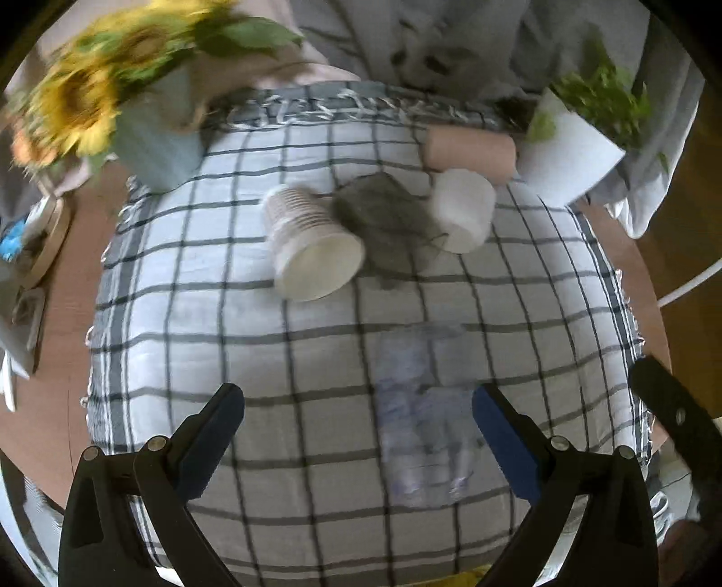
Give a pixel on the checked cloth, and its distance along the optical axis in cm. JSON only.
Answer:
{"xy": [217, 289], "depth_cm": 23.6}

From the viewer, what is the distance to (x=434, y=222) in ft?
0.72

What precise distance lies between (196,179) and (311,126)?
0.17 m

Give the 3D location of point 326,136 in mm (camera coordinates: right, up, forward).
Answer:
(-42, 231, 327)

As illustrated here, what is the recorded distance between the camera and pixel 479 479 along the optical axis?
18.9cm

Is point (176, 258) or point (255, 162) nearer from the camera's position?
point (176, 258)

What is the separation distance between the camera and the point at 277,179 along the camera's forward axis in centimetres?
29.1

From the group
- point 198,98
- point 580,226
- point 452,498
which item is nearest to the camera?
point 452,498

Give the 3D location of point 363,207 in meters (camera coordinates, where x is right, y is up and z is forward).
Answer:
(0.005, 0.084, 0.227)

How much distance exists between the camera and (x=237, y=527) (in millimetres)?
162

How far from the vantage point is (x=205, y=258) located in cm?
24.7

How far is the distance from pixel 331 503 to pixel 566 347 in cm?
28.1

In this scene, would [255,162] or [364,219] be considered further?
[255,162]

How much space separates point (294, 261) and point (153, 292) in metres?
0.17

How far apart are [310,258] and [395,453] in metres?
0.17

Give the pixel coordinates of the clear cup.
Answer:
[422, 415]

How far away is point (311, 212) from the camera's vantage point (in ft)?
0.67

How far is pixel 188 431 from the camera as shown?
0.07m

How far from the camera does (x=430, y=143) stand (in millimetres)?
277
